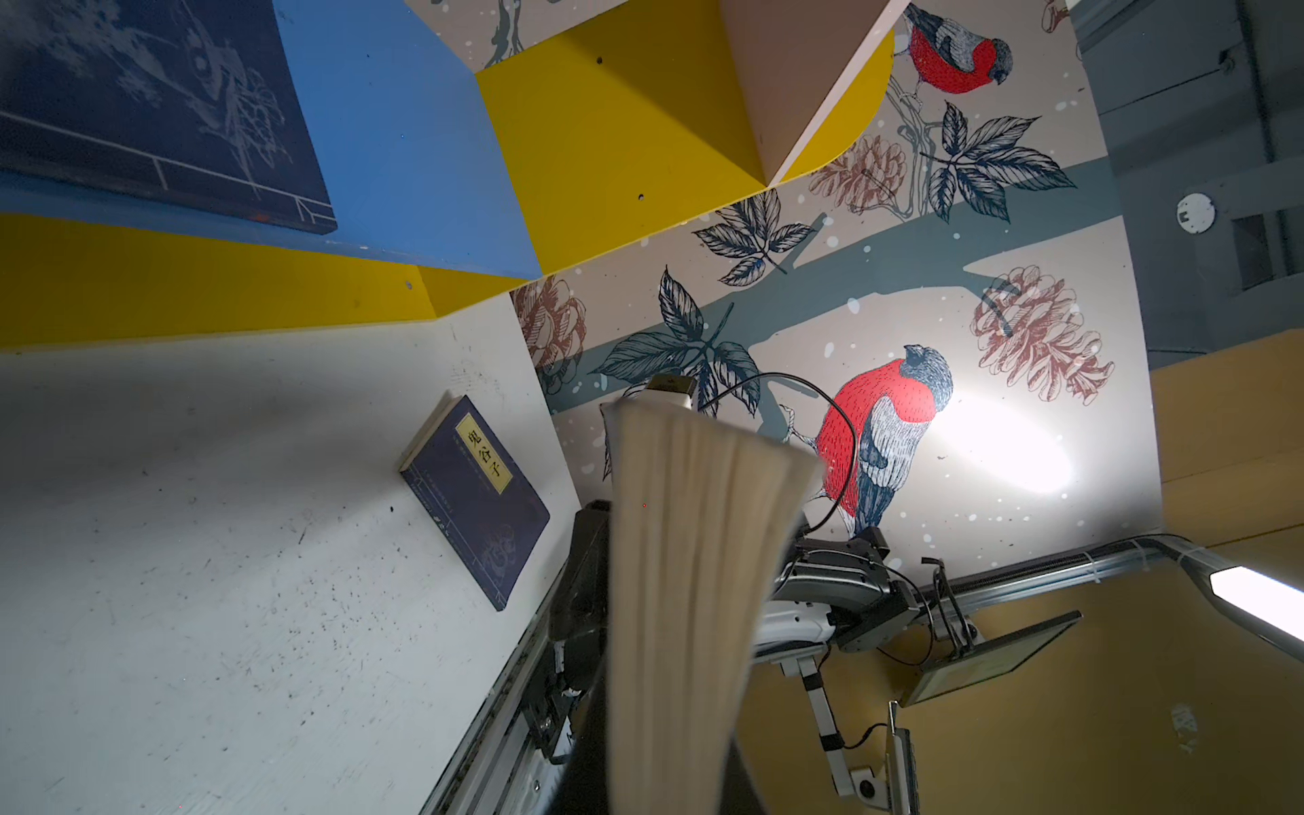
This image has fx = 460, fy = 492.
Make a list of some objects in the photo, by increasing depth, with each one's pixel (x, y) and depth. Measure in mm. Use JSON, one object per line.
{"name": "blue and yellow shelf", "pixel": [451, 187], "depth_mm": 346}
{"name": "dark blue book", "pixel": [470, 485], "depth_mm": 488}
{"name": "computer monitor", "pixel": [903, 791], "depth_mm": 598}
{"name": "computer monitor", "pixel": [989, 659], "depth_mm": 711}

